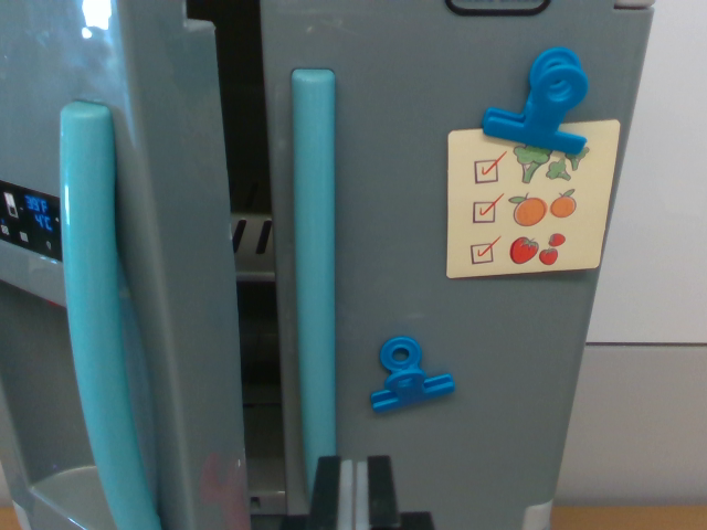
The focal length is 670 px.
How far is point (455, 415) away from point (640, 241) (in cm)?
32.1

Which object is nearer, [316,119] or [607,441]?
[316,119]

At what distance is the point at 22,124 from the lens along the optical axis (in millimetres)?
269

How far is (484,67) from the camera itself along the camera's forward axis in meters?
0.30

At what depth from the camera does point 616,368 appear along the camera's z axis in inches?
26.64

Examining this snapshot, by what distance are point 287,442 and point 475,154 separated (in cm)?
18.6

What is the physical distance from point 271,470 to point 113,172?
22.7 cm

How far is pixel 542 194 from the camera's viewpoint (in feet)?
1.04

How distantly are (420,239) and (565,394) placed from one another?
0.13 m

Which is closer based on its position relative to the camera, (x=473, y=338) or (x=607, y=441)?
(x=473, y=338)

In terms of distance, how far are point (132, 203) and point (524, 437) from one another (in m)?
0.25

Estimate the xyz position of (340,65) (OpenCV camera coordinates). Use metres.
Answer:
(-0.008, -0.089, 0.293)

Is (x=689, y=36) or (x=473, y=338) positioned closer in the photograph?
(x=473, y=338)

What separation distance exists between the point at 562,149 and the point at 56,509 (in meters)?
0.34

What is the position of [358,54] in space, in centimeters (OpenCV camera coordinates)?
(0.0, -9.4, 29.1)

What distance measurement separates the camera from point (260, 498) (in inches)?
15.58

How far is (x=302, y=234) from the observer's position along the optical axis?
305 millimetres

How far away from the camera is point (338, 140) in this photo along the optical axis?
0.30m

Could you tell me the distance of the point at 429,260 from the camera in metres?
0.33

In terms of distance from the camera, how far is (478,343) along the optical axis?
35.5cm

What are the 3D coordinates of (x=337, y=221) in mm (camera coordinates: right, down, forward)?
(-10, -24, 322)
